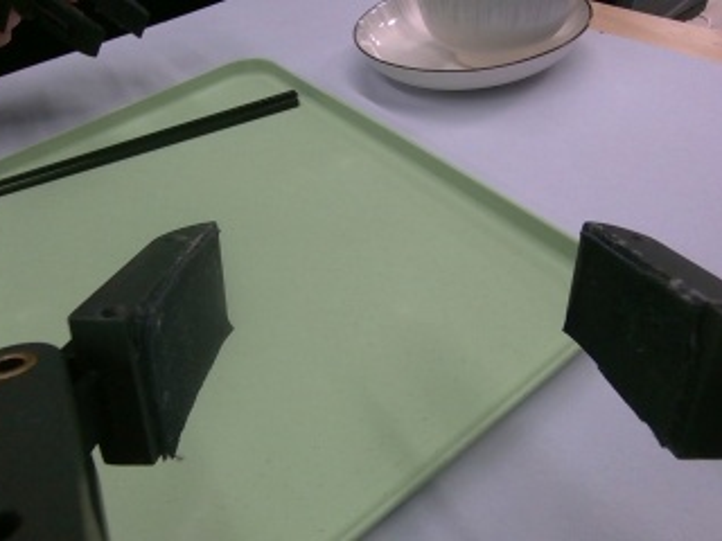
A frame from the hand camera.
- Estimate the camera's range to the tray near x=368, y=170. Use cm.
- 30.8 cm
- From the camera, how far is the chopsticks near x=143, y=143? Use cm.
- 37.1 cm
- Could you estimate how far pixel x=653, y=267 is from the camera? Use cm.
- 8.3 cm
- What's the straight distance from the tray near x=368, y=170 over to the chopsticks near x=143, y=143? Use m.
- 0.183 m
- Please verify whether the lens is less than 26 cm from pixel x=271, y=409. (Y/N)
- Y
